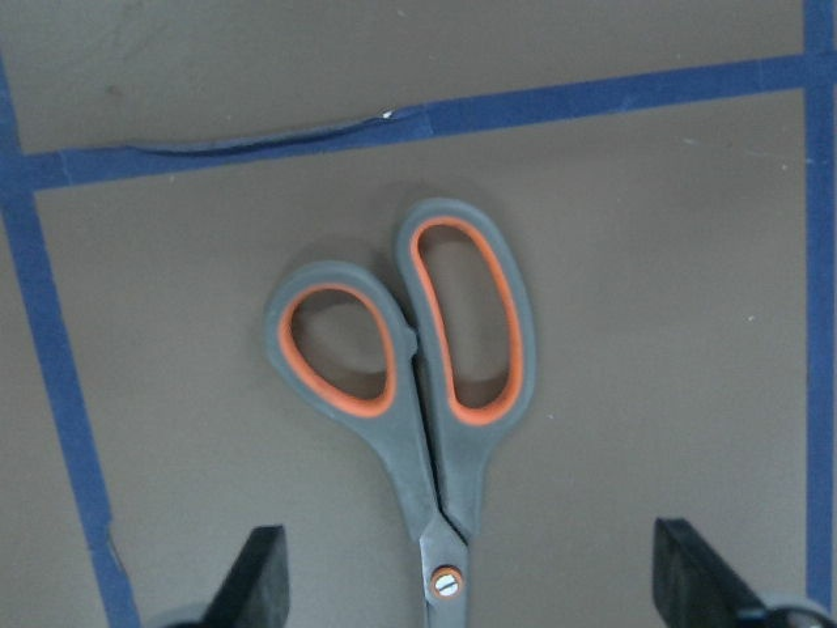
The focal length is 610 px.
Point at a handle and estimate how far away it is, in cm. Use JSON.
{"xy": [468, 432], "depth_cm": 18.8}
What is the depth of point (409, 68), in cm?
17.3
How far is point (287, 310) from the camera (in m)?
0.18
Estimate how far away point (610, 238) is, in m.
0.19
